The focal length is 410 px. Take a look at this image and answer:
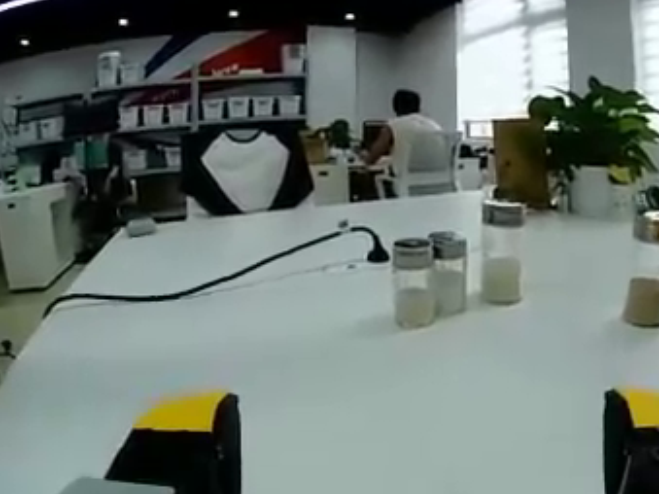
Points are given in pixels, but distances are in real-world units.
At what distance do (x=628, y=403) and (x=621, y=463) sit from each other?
0.021m

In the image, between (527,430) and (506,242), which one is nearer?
(527,430)

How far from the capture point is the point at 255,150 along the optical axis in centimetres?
138.3

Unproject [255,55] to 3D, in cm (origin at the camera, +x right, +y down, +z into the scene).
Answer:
(-109.4, -249.3, 498.8)

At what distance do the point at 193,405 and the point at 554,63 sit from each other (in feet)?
11.527

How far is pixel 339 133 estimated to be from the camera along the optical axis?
3.340 metres

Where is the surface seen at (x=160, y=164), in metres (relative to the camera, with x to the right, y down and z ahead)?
(-2.168, -0.968, 4.754)

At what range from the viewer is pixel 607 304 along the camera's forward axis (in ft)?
1.328

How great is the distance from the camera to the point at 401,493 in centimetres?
21.1

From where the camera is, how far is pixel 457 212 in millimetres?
1006

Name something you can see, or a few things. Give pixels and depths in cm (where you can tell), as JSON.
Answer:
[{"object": "black cable", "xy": [220, 282]}, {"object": "potted plant", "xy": [597, 135], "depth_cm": 81.2}]

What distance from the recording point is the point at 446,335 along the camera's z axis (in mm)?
401

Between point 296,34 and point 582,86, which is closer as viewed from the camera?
point 582,86

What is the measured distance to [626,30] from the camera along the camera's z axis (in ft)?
6.186

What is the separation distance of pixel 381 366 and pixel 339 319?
0.367 feet

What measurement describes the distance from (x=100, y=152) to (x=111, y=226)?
827 mm

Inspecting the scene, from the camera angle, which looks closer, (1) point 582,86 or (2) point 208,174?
(2) point 208,174

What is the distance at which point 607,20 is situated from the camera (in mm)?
2017
